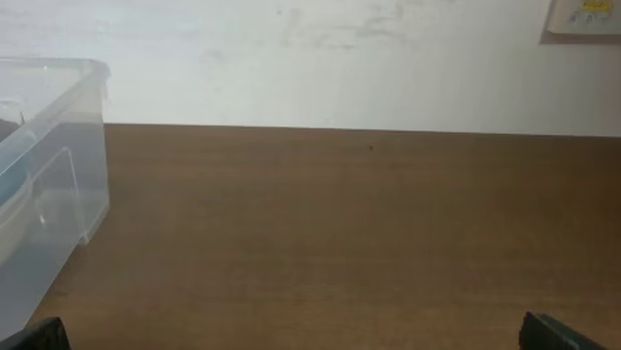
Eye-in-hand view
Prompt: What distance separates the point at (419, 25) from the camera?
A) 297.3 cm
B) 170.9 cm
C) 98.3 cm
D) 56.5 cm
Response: D

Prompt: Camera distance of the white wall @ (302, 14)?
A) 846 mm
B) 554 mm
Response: B

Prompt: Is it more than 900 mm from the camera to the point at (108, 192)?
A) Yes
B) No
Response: B

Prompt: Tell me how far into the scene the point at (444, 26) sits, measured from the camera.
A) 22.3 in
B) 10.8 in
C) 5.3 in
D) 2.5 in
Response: A

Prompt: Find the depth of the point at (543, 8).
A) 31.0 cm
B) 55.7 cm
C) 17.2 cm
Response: B

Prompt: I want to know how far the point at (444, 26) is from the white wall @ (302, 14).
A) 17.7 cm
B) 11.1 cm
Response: A

